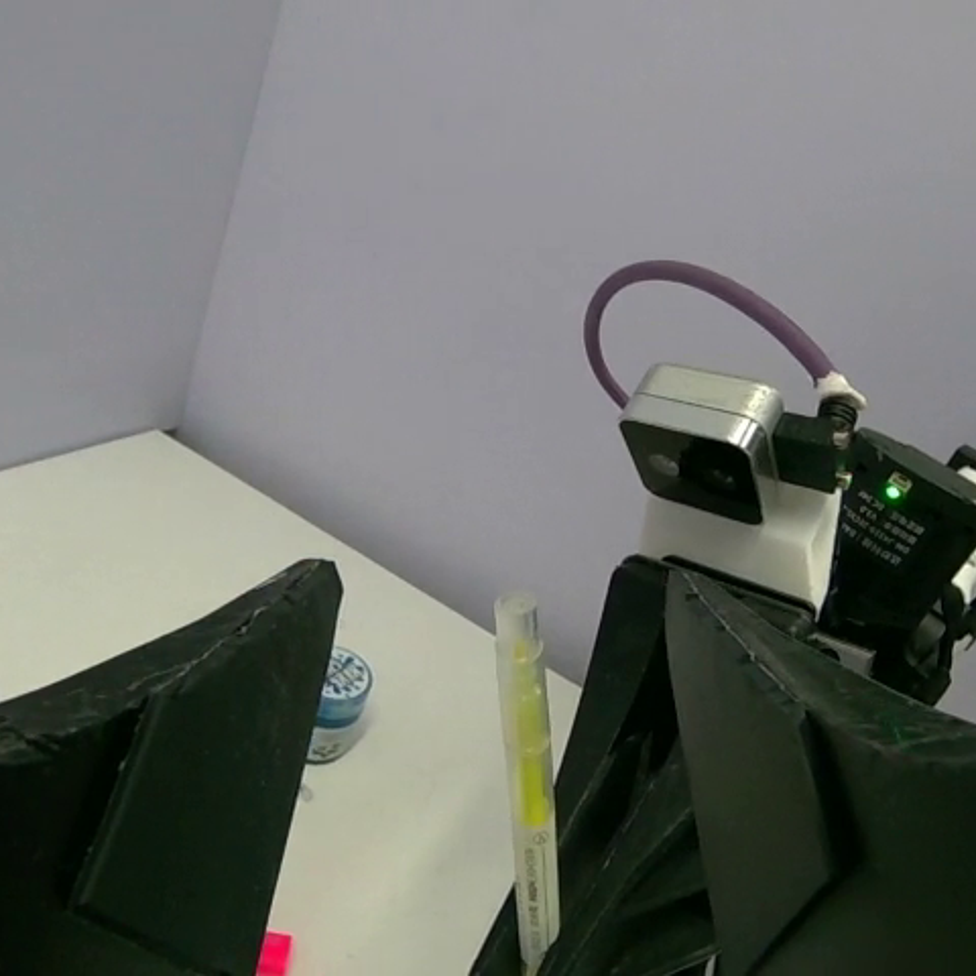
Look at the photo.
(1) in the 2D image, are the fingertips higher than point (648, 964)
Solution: yes
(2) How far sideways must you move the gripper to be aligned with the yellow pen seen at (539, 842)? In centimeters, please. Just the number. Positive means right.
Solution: 0.9
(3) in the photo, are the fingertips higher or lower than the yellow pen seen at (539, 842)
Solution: higher
